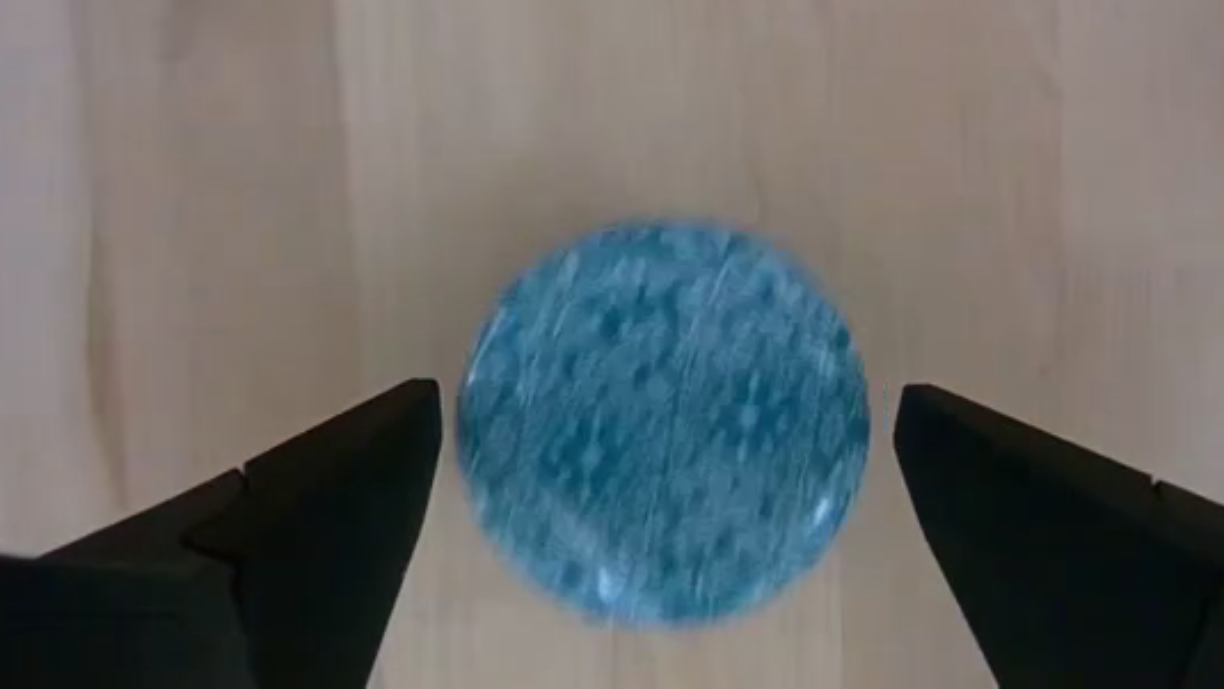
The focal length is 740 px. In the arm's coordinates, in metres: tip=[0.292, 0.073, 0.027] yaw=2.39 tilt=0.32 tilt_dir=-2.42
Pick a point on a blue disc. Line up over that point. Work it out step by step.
Blue disc: at (664, 410)
Going straight down, the gripper lands at: (665, 414)
Gap right in the image ~ -0.001 m
Gap up in the image ~ 0.001 m
Image right, in the arm's axes = (cos(yaw), sin(yaw)) = (cos(2.39), sin(2.39)) = (-0.731, 0.683)
Image up, in the arm's axes = (-sin(yaw), cos(yaw)) = (-0.683, -0.731)
Move = gap right * image right + gap up * image up = -0.001 * (-0.731, 0.683) + 0.001 * (-0.683, -0.731) = (0.000, -0.001) m
Goal = tip + move = (0.292, 0.073) + (0.000, -0.001) = (0.292, 0.072) m
Distance to move = sqrt(0.000**2 + (-0.001)**2) = 0.001 m
Lined up before the move (within 0.02 m)? 0.001 < 0.02, so yes
